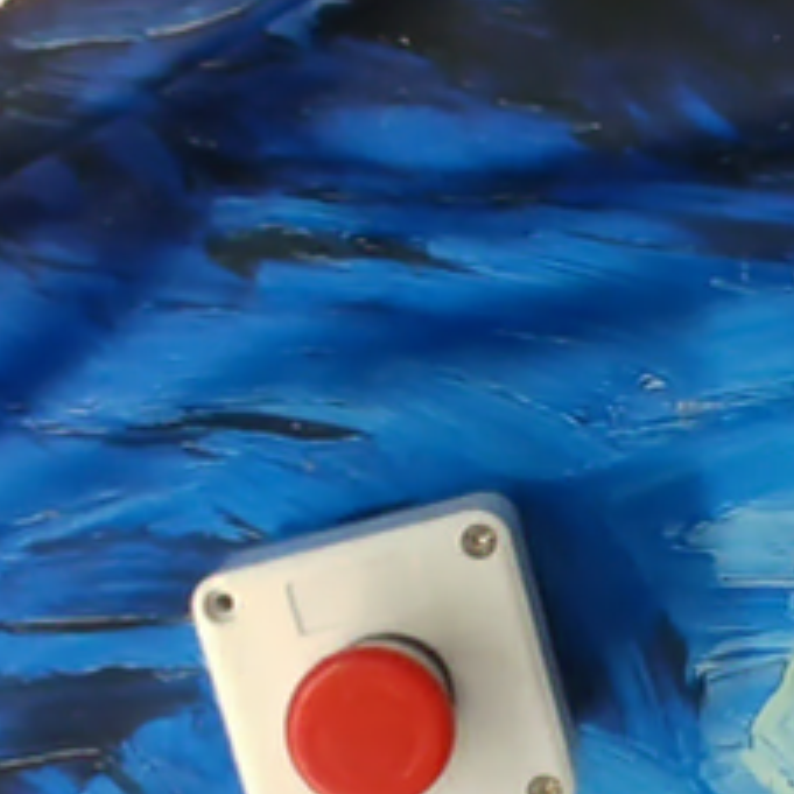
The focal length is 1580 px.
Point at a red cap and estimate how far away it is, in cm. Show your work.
Pixel: (372, 708)
Edge pixels: (288, 725), (452, 725)
Apparent span = 452 - 288 = 164 px
Physical span: about 3.3 cm
Distance from the camera = focal length * physical span / apparent span = 1580 * 3.3 / 164 = 31.8 cm
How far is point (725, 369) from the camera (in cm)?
40.2
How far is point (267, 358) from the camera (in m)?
0.40
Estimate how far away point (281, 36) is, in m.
0.39
